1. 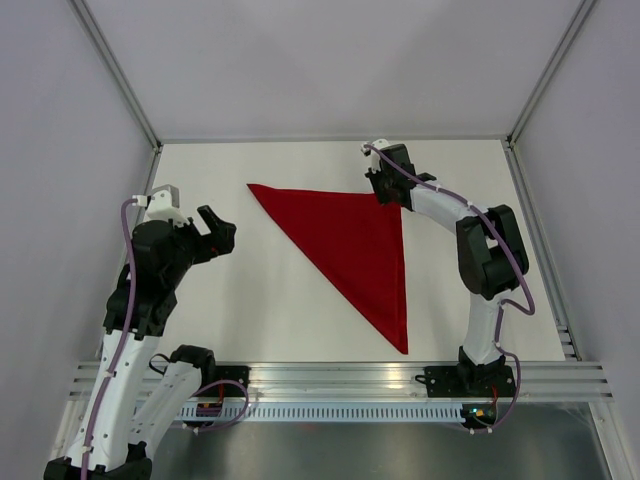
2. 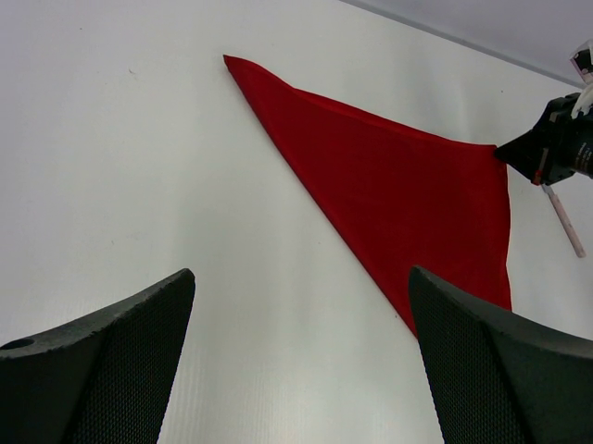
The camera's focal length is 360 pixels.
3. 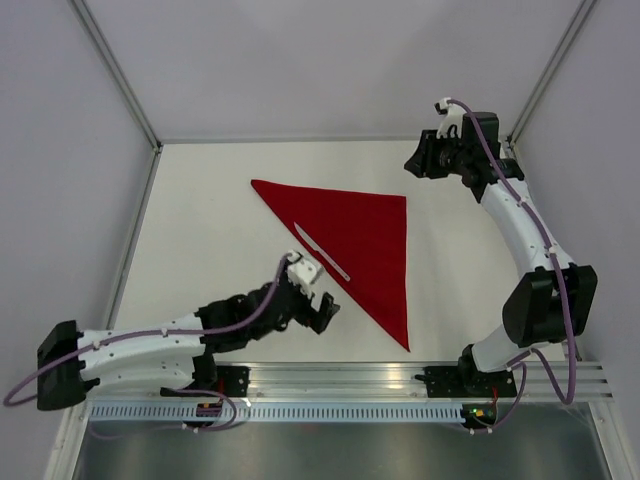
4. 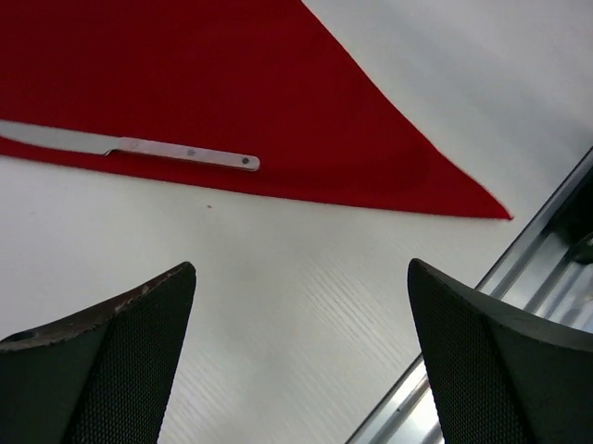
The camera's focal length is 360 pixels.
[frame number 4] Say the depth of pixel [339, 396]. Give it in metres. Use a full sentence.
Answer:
Measured from the camera, pixel [339, 396] is 0.273 meters away.
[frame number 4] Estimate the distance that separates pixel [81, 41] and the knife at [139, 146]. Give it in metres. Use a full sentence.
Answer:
The distance separating pixel [81, 41] and the knife at [139, 146] is roughly 0.127 meters.
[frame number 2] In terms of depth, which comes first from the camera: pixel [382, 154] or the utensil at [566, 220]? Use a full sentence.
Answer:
Between pixel [382, 154] and the utensil at [566, 220], the lens is nearest to pixel [382, 154].
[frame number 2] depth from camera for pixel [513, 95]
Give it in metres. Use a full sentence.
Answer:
From where the picture was taken, pixel [513, 95] is about 0.679 meters away.
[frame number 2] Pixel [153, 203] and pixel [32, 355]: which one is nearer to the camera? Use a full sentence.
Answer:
Looking at pixel [153, 203] and pixel [32, 355], the camera sits closer to pixel [32, 355].
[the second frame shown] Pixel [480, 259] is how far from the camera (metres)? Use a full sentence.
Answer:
Measured from the camera, pixel [480, 259] is 0.532 meters away.
